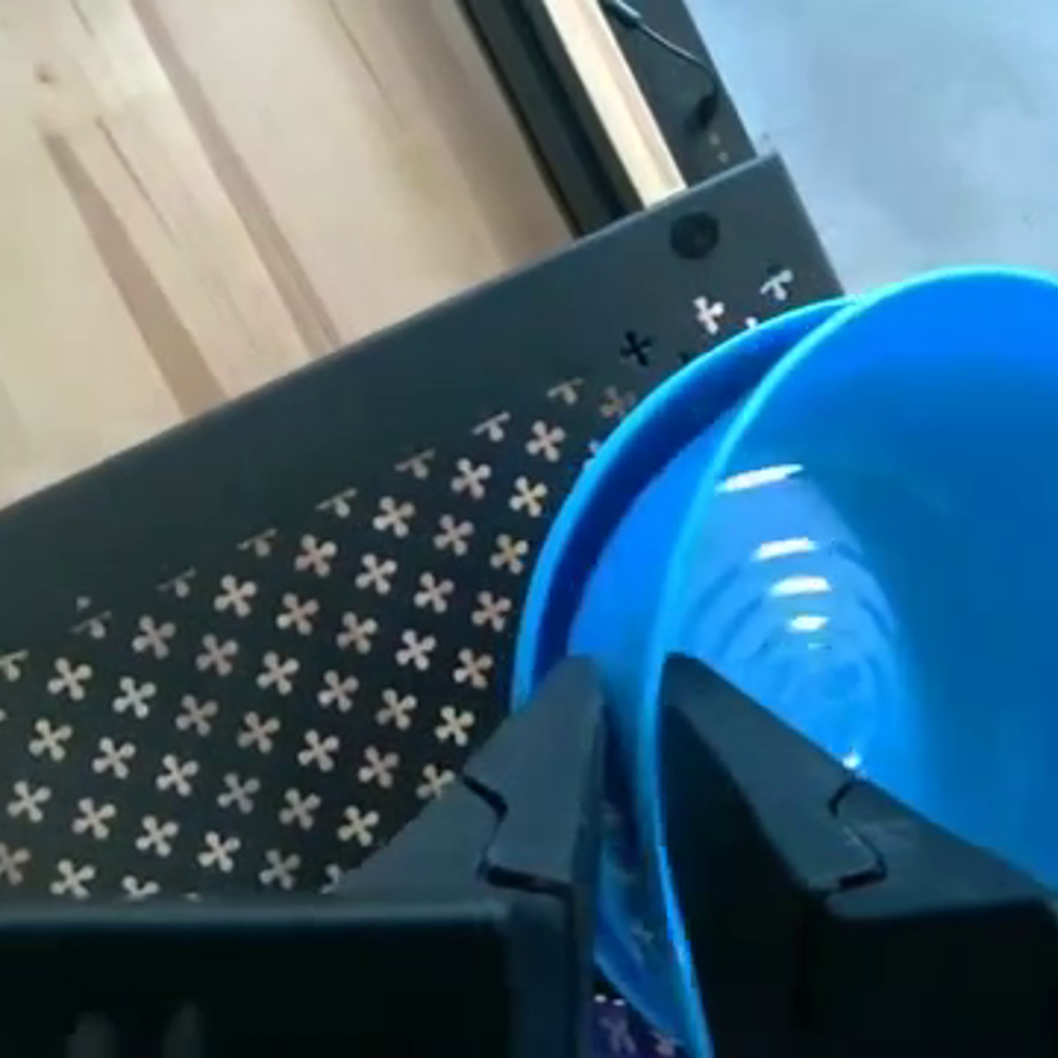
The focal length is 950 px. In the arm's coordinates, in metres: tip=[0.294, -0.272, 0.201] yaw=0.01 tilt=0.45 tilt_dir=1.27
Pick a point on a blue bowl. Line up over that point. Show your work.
Blue bowl: at (968, 621)
Where the gripper would land: (483, 626)
Gap right in the image ≈ 0.069 m
Gap up in the image ≈ 0.006 m
Image right, in the arm's axes = (cos(yaw), sin(yaw)) = (cos(0.01), sin(0.01)) = (1.000, 0.010)
Image up, in the arm's axes = (-sin(yaw), cos(yaw)) = (-0.010, 1.000)
Move = gap right * image right + gap up * image up = 0.069 * (1.000, 0.010) + 0.006 * (-0.010, 1.000) = (0.069, 0.007) m
New position = tip + move = (0.294, -0.272) + (0.069, 0.007) = (0.363, -0.265) m
Distance to move = sqrt(0.069^2 + 0.007^2) = 0.069 m
Lined up to begin with (within 0.02 m)? 0.069 >= 0.02, so no
